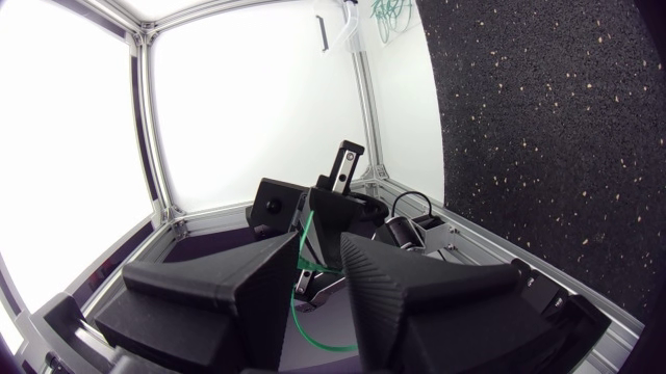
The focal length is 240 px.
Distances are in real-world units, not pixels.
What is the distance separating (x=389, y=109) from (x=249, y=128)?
0.443 metres

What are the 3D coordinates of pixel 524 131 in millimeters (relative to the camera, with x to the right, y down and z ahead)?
(274, -60, 230)

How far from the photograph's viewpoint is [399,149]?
65.5cm

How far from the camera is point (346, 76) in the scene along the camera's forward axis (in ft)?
2.467

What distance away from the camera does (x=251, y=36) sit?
669mm

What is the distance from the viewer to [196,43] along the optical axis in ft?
2.082

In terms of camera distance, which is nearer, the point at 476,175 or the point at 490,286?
the point at 490,286

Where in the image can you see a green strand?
(303, 263)

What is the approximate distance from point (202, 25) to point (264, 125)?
0.444 meters

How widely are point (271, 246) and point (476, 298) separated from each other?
6.6 cm

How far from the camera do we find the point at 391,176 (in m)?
0.747

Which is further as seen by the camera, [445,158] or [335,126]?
[335,126]

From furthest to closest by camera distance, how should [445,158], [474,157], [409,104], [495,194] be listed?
[409,104], [445,158], [474,157], [495,194]

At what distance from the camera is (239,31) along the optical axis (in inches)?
25.85

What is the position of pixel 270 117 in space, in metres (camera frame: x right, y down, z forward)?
(-0.172, -0.186, 0.737)

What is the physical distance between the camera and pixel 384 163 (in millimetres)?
780

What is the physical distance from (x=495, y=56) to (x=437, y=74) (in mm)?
153

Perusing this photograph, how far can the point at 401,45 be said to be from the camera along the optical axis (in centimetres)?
49.7
